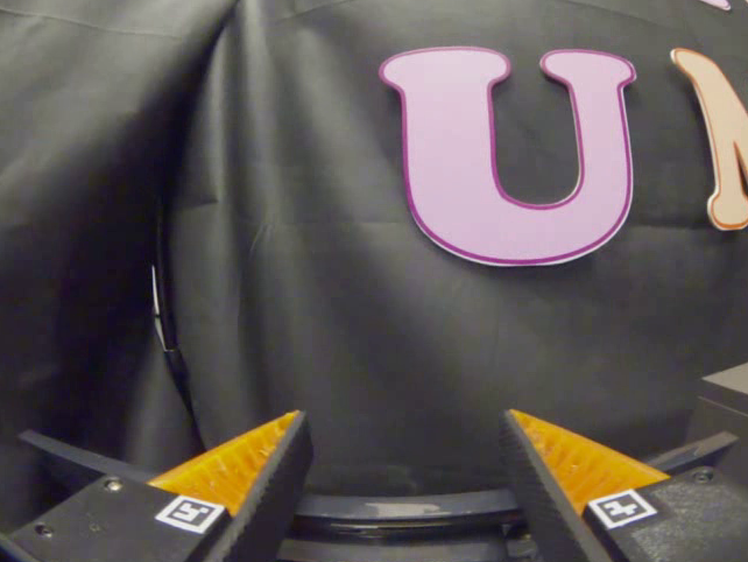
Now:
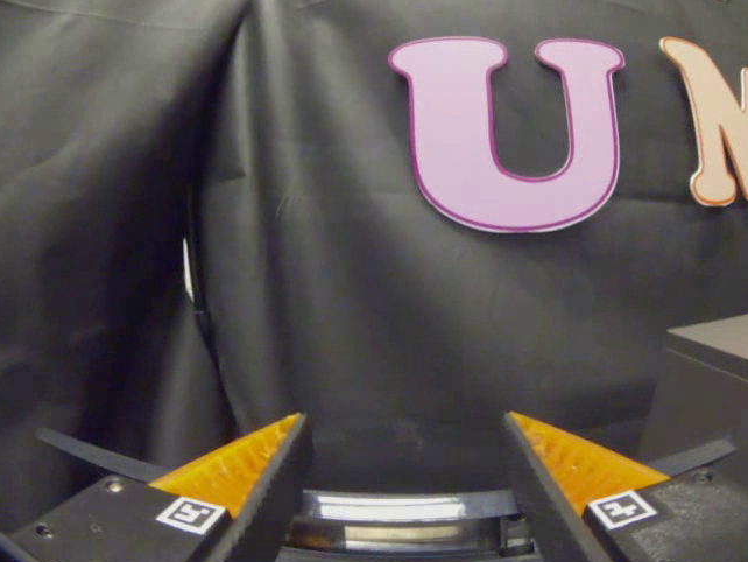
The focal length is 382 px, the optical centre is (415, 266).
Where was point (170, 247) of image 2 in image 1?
[137, 277]
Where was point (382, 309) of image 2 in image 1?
[371, 352]
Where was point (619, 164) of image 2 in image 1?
[633, 187]
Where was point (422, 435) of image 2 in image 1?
[416, 484]
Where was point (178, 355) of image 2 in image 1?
[147, 395]
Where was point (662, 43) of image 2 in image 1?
[673, 55]
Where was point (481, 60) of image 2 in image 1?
[482, 72]
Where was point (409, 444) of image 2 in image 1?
[402, 493]
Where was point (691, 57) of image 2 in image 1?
[702, 70]
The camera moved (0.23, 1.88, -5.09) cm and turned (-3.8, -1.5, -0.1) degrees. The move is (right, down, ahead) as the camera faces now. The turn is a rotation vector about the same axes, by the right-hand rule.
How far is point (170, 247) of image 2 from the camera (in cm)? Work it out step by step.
Same point in image 1: (137, 277)
Lens distortion: too large to triangulate
Depth: about 38.8 cm
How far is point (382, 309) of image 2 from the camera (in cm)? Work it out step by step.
Same point in image 1: (371, 352)
Lens distortion: too large to triangulate
Depth: about 45.7 cm
